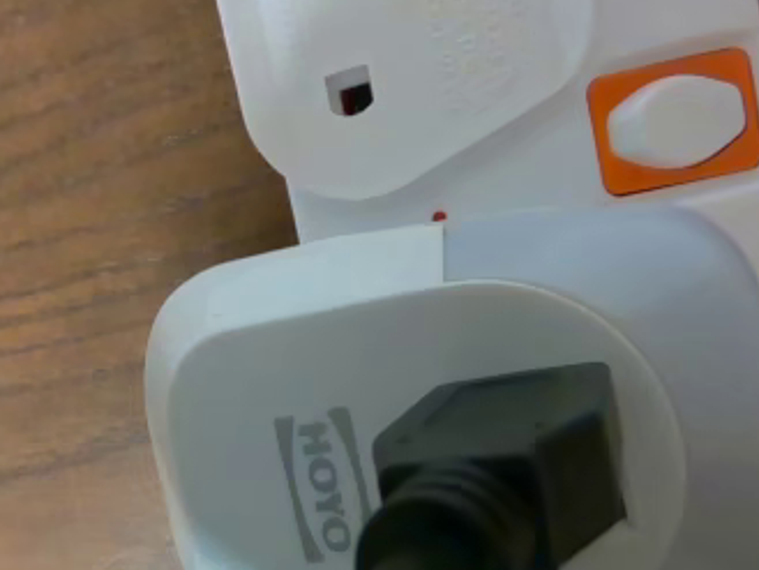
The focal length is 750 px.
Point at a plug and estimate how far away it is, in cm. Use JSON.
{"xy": [409, 31], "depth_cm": 9.7}
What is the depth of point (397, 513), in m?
0.039
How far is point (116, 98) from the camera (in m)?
0.142
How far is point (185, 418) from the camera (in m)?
0.082
